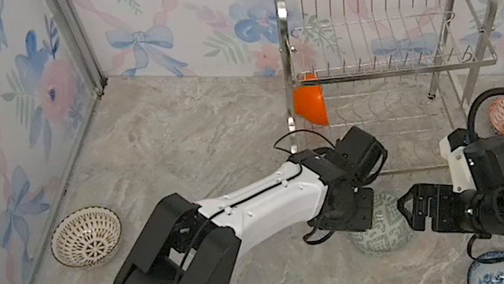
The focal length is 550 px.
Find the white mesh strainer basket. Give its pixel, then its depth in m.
(85, 236), 0.967 m
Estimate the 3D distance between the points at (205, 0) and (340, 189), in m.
0.60
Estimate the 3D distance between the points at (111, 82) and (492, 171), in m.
0.91
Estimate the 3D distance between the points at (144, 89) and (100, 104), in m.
0.10
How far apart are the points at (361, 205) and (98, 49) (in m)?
0.71
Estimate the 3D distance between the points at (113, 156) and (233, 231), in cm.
66.2
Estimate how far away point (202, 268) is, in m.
0.51
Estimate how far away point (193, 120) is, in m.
1.16
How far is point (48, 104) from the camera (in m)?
1.08
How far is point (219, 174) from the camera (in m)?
1.08
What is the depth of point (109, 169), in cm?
107.9
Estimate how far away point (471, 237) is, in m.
0.75
